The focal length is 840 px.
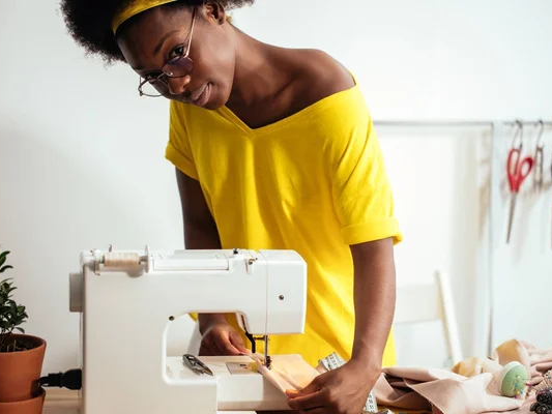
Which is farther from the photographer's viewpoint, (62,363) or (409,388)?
(62,363)

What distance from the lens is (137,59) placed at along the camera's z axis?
4.21 feet

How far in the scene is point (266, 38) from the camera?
2.20 metres

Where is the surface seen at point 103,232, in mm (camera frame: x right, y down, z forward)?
(-444, 65, 2143)

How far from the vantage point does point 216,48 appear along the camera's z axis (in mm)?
1346

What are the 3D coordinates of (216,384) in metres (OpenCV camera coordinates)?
(-0.09, 0.26, 1.21)

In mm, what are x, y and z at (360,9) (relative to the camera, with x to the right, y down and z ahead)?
(228, -529, 2248)

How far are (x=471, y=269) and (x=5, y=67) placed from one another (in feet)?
4.45

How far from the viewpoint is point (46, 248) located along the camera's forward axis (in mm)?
2123

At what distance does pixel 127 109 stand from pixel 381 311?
104cm

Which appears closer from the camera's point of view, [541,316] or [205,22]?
[205,22]

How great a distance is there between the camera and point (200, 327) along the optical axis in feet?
5.30

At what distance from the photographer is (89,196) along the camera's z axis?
213 cm

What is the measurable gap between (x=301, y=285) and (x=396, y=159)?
1.13 meters

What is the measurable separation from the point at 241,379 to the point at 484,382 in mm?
386

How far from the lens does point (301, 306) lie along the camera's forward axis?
1254mm

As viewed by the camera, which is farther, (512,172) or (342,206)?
(512,172)

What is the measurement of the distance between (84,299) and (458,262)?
141 cm

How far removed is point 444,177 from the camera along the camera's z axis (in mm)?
2334

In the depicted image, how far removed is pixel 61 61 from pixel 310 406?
1234 mm

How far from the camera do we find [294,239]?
153 centimetres
